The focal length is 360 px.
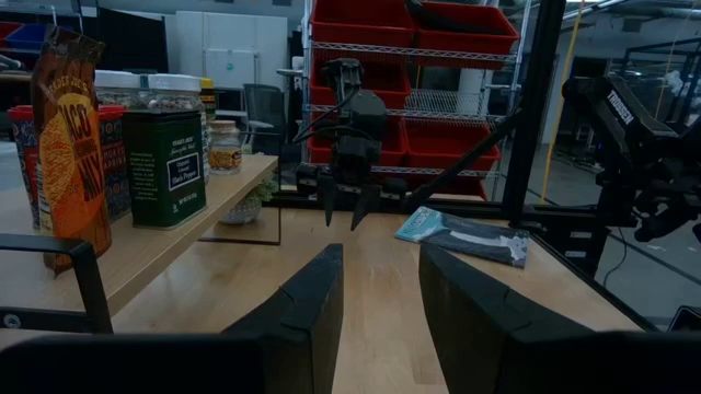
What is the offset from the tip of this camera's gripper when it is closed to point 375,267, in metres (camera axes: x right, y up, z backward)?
(0.022, -0.079, -0.409)

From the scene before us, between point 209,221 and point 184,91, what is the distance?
0.413ft

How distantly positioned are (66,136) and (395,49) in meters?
1.690

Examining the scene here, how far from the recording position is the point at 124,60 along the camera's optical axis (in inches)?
156.08

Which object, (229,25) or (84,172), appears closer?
(84,172)

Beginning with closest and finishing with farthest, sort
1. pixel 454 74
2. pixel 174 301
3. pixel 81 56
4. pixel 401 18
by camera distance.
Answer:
pixel 81 56 → pixel 174 301 → pixel 401 18 → pixel 454 74

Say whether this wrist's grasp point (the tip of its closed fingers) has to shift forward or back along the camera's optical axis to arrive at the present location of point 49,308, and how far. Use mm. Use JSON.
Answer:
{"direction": "forward", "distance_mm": 48}

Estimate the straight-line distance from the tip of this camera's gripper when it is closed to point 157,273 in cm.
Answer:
16.3

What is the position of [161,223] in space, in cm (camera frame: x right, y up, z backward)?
(-13.5, -1.6, -24.9)

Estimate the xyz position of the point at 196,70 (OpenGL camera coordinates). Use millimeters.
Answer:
(-2037, 1692, -4579)

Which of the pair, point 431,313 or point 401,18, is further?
point 401,18

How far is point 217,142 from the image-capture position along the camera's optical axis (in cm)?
39.9

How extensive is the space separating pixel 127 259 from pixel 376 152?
403mm

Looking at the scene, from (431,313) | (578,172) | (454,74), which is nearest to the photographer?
(431,313)

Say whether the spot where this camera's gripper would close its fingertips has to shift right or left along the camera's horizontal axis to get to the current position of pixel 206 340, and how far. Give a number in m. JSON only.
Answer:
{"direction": "left", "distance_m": 0.025}

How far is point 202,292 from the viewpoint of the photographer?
1.400ft

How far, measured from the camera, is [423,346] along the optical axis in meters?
0.361

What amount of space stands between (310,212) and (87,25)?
486.6 centimetres

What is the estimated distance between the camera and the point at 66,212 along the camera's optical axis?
7.25 inches

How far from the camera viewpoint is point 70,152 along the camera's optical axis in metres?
0.184

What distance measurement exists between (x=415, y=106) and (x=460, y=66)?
396mm

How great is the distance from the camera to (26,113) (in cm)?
18.8

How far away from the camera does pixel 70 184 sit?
18.5 centimetres

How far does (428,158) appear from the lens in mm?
2080

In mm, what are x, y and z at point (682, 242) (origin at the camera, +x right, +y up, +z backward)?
(2738, -347, -2916)

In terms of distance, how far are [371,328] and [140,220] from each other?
0.818 feet
